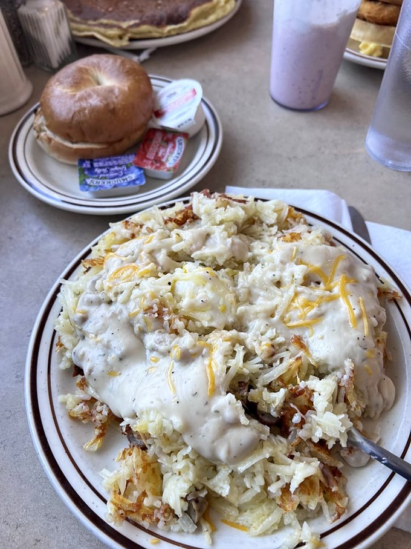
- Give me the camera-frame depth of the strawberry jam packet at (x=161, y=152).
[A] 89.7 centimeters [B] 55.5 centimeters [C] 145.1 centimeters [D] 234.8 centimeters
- [B] 55.5 centimeters
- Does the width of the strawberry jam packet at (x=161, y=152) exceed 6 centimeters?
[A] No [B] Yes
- [A] No
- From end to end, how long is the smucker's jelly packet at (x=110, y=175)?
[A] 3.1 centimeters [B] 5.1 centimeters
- [B] 5.1 centimeters
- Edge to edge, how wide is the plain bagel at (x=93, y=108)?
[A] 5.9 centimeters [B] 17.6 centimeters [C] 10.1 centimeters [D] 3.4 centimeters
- [C] 10.1 centimeters
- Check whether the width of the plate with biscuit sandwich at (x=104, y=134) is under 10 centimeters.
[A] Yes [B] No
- [B] No
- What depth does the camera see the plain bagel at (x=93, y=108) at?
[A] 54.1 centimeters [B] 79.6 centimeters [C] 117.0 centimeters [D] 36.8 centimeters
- [A] 54.1 centimeters
